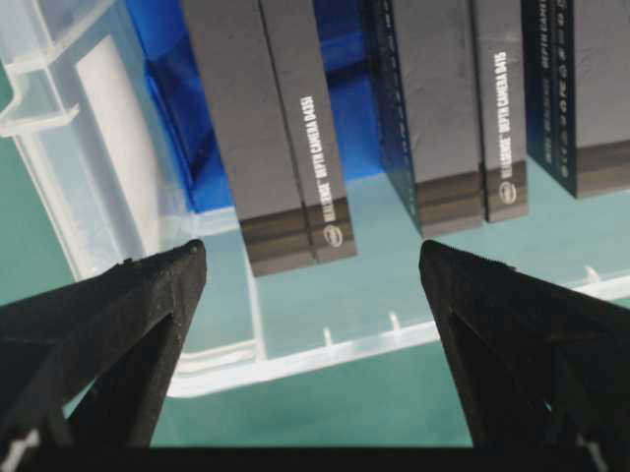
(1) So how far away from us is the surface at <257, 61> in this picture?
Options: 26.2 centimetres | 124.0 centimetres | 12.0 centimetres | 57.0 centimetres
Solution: 26.2 centimetres
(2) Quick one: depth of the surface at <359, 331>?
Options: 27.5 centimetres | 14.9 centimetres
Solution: 27.5 centimetres
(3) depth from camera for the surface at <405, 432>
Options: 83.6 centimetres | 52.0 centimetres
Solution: 52.0 centimetres
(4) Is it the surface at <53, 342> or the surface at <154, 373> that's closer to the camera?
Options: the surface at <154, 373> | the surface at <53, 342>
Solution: the surface at <53, 342>
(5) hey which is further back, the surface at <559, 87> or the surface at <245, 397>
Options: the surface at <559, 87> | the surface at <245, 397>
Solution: the surface at <245, 397>
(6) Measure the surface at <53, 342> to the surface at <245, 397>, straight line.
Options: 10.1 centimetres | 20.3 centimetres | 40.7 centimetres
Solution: 40.7 centimetres
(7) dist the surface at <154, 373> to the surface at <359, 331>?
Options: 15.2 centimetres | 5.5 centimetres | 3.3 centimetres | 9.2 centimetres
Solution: 15.2 centimetres
